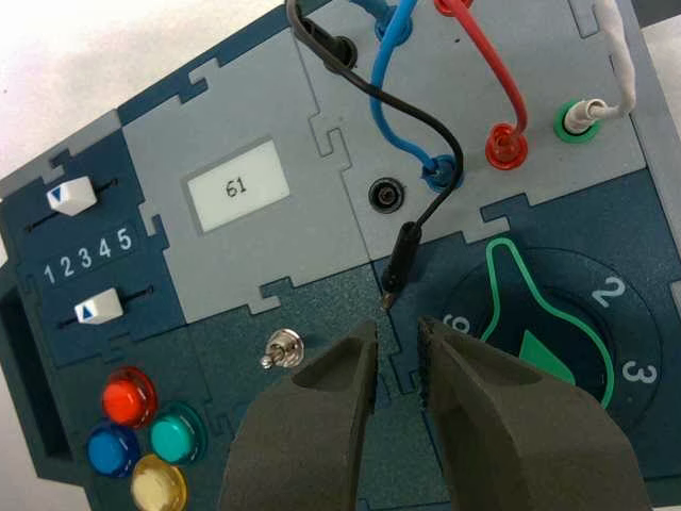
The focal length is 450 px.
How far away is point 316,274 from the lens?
0.192 m

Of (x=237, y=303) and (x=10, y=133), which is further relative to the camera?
(x=10, y=133)

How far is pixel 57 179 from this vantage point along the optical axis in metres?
0.250

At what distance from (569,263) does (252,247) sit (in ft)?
0.425

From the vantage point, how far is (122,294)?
24.0 centimetres

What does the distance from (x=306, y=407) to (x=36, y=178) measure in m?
0.247

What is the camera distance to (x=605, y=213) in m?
0.144

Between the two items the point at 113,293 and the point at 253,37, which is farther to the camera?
the point at 113,293

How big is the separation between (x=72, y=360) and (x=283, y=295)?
14.4cm

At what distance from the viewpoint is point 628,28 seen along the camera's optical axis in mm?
136

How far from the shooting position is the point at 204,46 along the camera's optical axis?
0.309 metres

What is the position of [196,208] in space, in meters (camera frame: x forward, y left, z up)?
(0.215, 0.067, 0.022)

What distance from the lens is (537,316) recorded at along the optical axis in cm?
14.7

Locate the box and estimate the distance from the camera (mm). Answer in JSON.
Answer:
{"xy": [163, 272], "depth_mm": 227}

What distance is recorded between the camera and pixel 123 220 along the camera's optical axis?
234mm

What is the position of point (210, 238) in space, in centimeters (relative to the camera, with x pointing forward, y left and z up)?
(21.4, 6.0, 0.8)

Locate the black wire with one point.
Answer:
(433,121)

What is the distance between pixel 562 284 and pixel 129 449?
22.9 cm

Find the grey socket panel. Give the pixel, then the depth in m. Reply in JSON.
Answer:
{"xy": [354, 228], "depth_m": 0.183}

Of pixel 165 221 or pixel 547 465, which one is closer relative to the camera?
pixel 547 465
